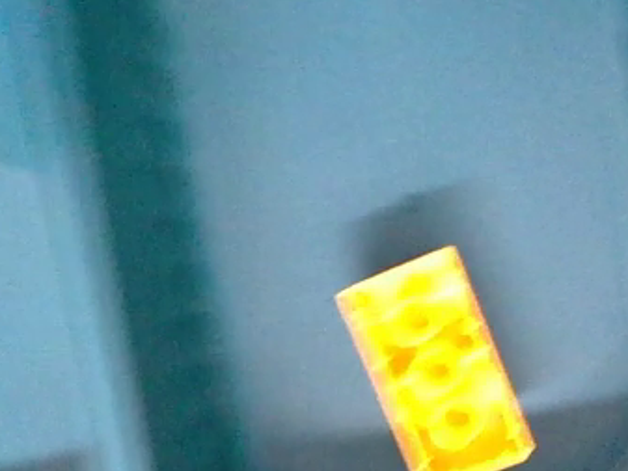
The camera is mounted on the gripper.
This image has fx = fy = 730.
- measured depth of point (507, 159): 22.8 cm
- distance point (520, 97) to point (12, 66): 16.4 cm
- camera-to-point (53, 470) distance: 24.4 cm
- point (507, 159)–point (172, 425) distance: 12.8 cm
- nearest pick (point (73, 229), point (520, 97)): Point (73, 229)
